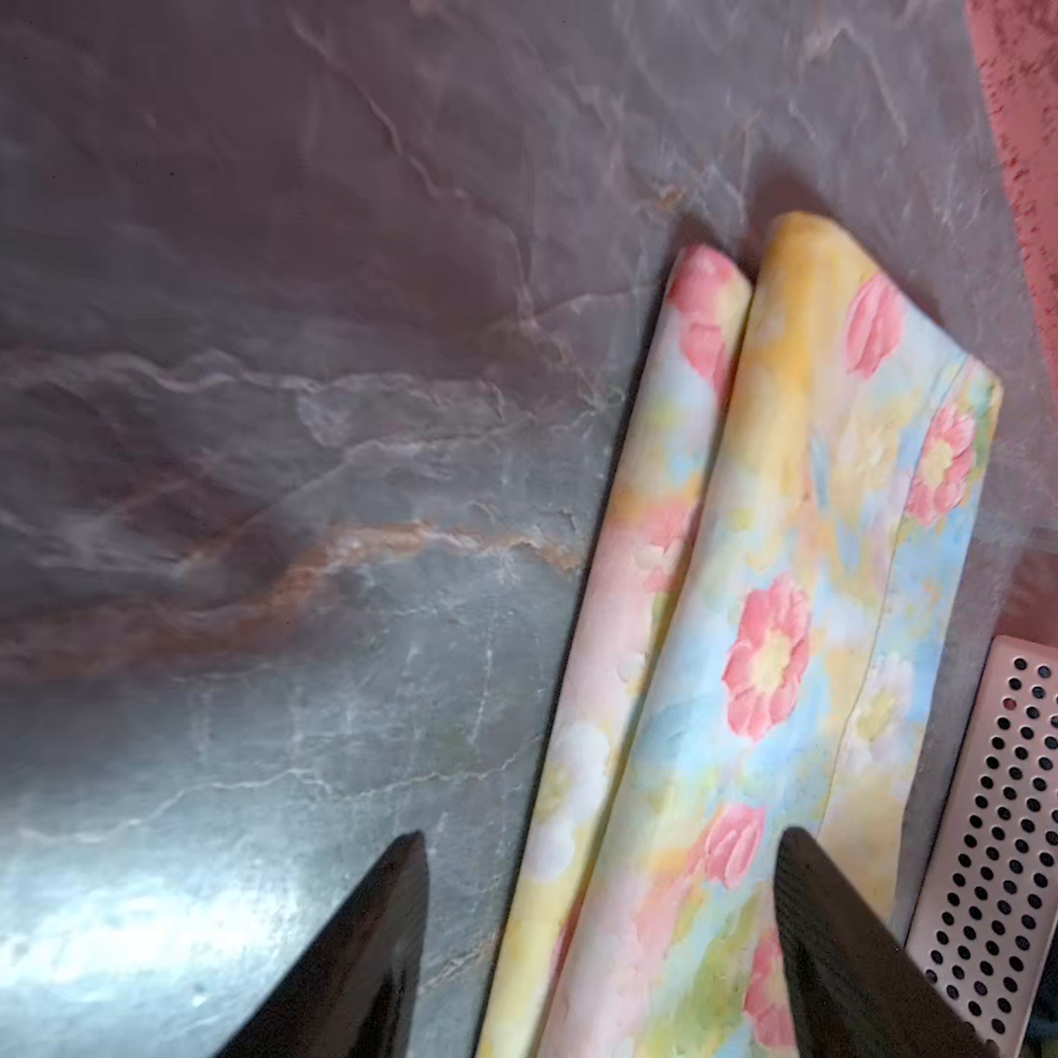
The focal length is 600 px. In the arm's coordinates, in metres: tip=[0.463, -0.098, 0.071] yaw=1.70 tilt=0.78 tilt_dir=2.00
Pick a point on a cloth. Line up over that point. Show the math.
Cloth: pixel (769, 642)
Spot straight below the gripper: (432, 715)
Error right in the picture ≈ 0.093 m
Error up in the picture ≈ -0.004 m
Picture right, in the arm's axes = (cos(yaw), sin(yaw)) = (cos(1.70), sin(1.70)) = (-0.129, 0.992)
Picture up, in the arm's axes = (-sin(yaw), cos(yaw)) = (-0.992, -0.129)
Move = error right × picture right + error up × picture up = 0.093 × (-0.129, 0.992) + (-0.004) × (-0.992, -0.129) = (-0.008, 0.093) m
Goal = tip + move = (0.463, -0.098) + (-0.008, 0.093) = (0.455, -0.005) m
Distance to move = √((-0.008)² + 0.093²) = 0.093 m
Lined up before moving (within 0.02 m)? 0.093 ≥ 0.02, so no
